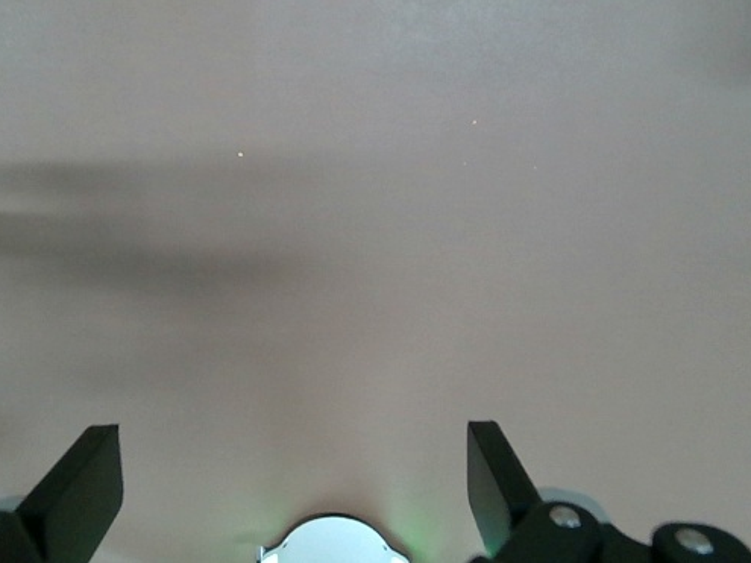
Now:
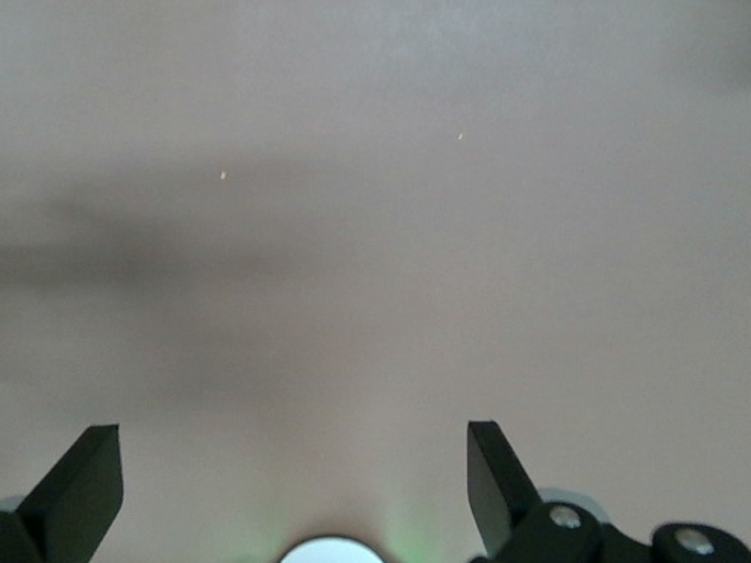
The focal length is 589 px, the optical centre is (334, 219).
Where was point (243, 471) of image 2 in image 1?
[250, 448]
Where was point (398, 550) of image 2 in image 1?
[400, 529]
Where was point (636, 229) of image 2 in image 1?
[643, 218]
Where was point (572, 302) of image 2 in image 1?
[578, 288]
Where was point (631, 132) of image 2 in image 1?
[641, 122]
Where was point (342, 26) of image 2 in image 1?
[361, 10]
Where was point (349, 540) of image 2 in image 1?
[352, 519]
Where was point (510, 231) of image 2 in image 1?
[520, 216]
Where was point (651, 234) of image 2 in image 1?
[658, 223]
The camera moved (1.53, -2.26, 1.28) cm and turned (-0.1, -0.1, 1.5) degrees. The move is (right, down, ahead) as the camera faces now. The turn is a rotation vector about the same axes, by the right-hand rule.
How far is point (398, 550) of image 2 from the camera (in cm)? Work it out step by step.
Same point in image 1: (400, 529)
Lens distortion: small
With the camera's turn undone = (400, 529) rotated by (0.1, 0.1, -1.5) degrees = (409, 526)
Shift in y = 526 − 550 = -24 px
Pixels from centre = 526 − 219 = 307 px
Depth = (focal length × move down − pixels from centre × move ahead) / shift = (589 × (-2.26) − 307 × 1.28) / (-24) = (-1331.14 − 392.96) / (-24) = -1724.1 / (-24) = 71.8 cm
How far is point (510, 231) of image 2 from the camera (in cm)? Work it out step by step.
Same point in image 1: (520, 216)
Lens distortion: small
With the camera's turn undone = (520, 216) rotated by (0.1, 0.1, -1.5) degrees = (521, 210)
Shift in y = 210 − 231 = -21 px
Pixels from centre = 210 − 219 = -9 px
Depth = (focal length × move down − pixels from centre × move ahead) / shift = (589 × (-2.26) − (-9) × 1.28) / (-21) = (-1331.14 − (-11.52)) / (-21) = -1319.62 / (-21) = 62.8 cm
